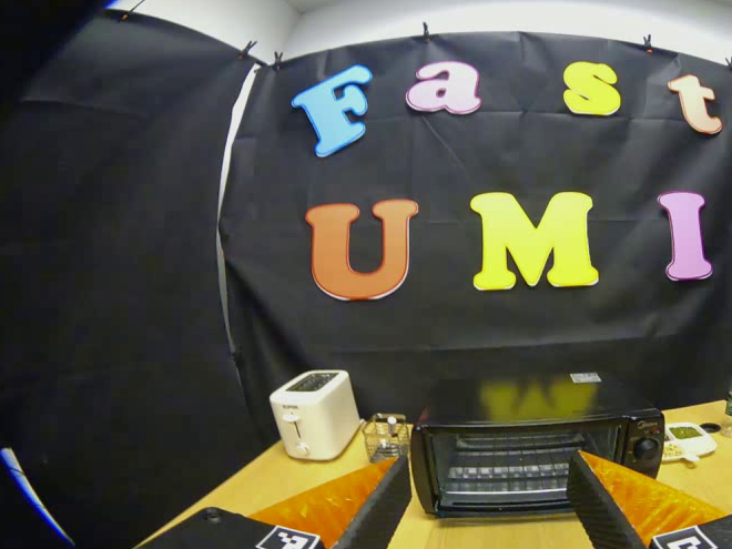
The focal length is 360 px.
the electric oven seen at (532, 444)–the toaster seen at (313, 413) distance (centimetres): 39
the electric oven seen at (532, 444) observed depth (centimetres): 48
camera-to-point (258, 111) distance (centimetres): 102
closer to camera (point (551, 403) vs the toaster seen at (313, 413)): point (551, 403)
